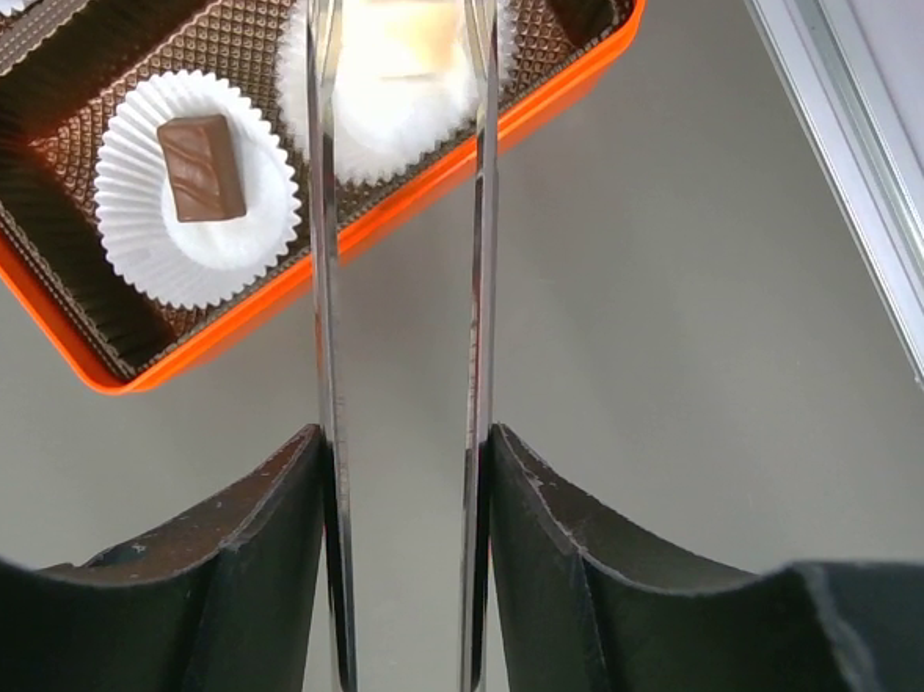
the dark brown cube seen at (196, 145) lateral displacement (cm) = left: 7.0
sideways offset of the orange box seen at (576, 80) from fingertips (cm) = right: 4.8
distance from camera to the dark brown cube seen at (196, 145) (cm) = 20.1
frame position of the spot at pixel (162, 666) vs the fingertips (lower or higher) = lower
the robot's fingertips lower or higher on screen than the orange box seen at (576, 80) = lower
